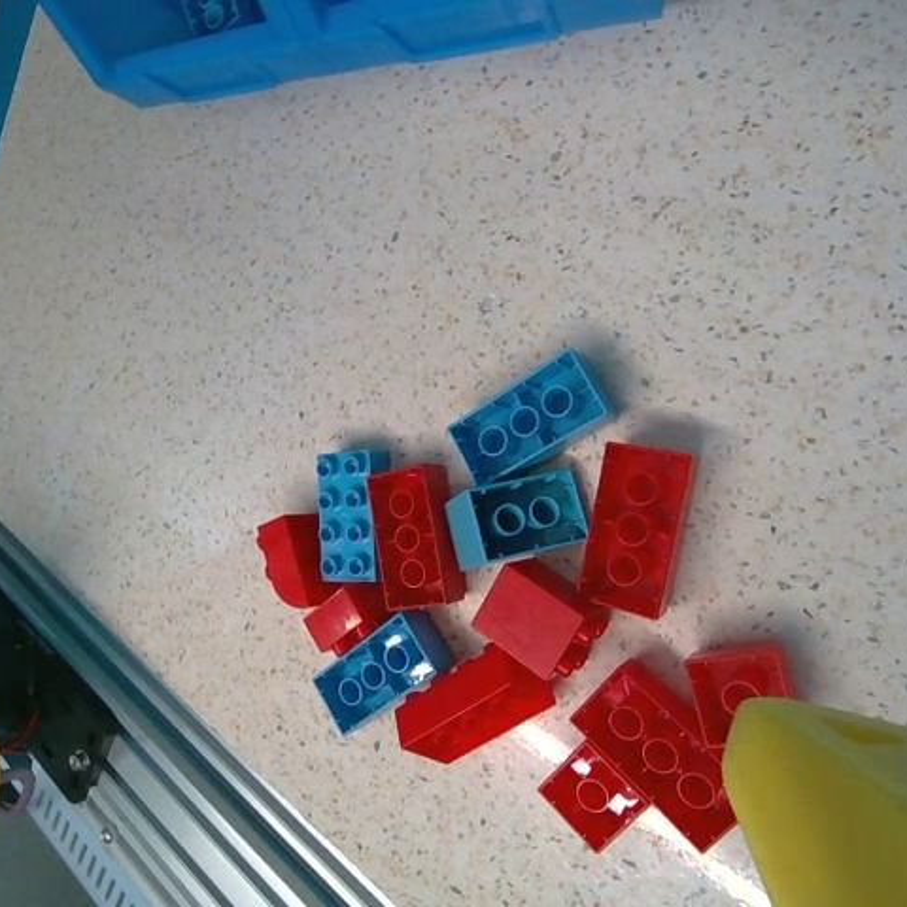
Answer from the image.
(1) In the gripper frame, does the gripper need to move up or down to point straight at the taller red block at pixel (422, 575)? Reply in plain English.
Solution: To aim directly at the taller red block at pixel (422, 575), the end effector must shift, in its own frame, down.
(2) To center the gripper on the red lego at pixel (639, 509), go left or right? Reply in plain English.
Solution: Horizontally, the red lego at pixel (639, 509) is offset from the gripper to the right.
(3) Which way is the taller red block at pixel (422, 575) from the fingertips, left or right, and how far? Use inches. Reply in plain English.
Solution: Relative to the jaws, the side-to-side position of the taller red block at pixel (422, 575) is 1.3 inches right.
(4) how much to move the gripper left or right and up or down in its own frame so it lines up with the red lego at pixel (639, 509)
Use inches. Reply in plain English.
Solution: To line the gripper up with the red lego at pixel (639, 509) in its own frame, it should move 4.4 inches right and 2.8 inches down.
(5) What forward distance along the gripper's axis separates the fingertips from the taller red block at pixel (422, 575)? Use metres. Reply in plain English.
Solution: Depth-wise, along the approach, the taller red block at pixel (422, 575) lies in front of the fingers by 0.212 metres.
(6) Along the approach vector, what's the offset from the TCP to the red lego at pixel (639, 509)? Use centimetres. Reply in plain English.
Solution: Measured along the approach axis, the fingertips are short of the red lego at pixel (639, 509) by 17.9 centimetres.
